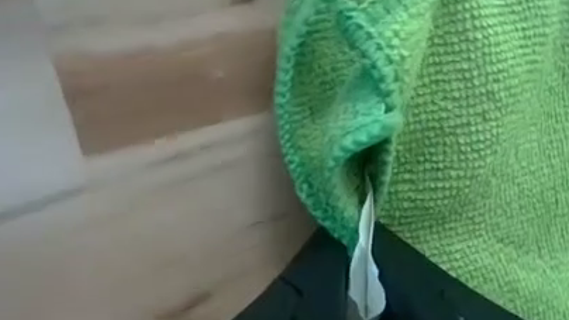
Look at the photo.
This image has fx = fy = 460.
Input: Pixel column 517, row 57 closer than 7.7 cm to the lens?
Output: Nope.
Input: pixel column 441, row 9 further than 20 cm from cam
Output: Nope.
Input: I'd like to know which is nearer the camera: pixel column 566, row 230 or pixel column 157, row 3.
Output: Pixel column 157, row 3.
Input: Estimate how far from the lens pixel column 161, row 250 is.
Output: 9.7 cm.
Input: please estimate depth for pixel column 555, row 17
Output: 11.6 cm.
